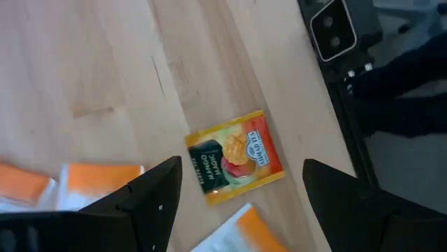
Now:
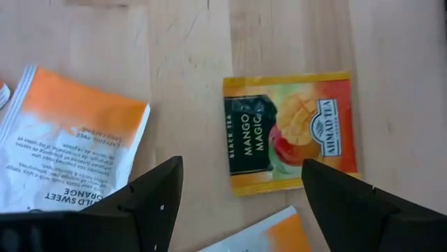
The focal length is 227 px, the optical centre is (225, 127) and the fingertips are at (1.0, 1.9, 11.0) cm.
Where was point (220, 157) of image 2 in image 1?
[195, 185]
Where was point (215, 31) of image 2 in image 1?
[172, 108]
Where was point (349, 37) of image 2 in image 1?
[257, 87]
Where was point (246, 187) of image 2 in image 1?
[216, 199]
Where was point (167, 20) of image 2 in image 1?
[140, 110]
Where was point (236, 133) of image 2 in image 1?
[200, 167]
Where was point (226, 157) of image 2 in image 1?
[199, 184]
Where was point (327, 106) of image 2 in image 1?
[252, 135]
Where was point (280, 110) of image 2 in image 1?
[224, 146]
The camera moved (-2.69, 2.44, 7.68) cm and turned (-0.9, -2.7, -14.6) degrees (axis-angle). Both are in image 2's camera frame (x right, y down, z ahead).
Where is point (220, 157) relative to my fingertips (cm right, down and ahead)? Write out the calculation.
Same point in image 1: (195, 185)
Lens distortion: small
Corrected for the turn = (195, 185) rotated by (0.9, 2.7, 14.6) degrees = (193, 173)
Parallax in x = 193 - 220 = -27 px
Pixels from centre = 193 - 225 = -32 px
Depth = (focal length · move right - pixels from centre · move ahead) / parallax = (227 · (-2.69) - (-32) · 7.68) / (-27) = (-610.63 - (-245.76)) / (-27) = -364.87 / (-27) = 13.5 cm
Right of the camera = (x - centre x) · depth / focal length = (220 - 225) · 13.5 / 227 = -0.3 cm
Down from the camera = (y - centre y) · depth / focal length = (157 - 127) · 13.5 / 227 = 1.8 cm
From the fingertips = (right, down, depth) - fingertips = (-0.3, 1.8, 13.5) - (1.0, 1.9, 11.0) = (-1.3, -0.1, 2.5) cm
Between the fingers? no
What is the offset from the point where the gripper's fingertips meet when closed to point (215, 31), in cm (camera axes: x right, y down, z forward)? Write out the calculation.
Same point in image 1: (172, 108)
Lens distortion: small
Corrected for the turn = (172, 108) rotated by (0.9, 2.7, 14.6) degrees = (190, 93)
Parallax in y = 93 - 31 = 62 px
Pixels from centre = 93 - 127 = -34 px
Depth = (focal length · move down - pixels from centre · move ahead) / parallax = (227 · 2.44 - (-34) · 7.68) / 62 = (553.88 - (-261.12)) / 62 = 815 / 62 = 13.1 cm
Right of the camera = (x - centre x) · depth / focal length = (215 - 225) · 13.1 / 227 = -0.6 cm
Down from the camera = (y - centre y) · depth / focal length = (31 - 127) · 13.1 / 227 = -5.5 cm
From the fingertips = (right, down, depth) - fingertips = (-0.6, -5.5, 13.1) - (1.0, 1.9, 11.0) = (-1.6, -7.4, 2.1) cm
Between the fingers? no
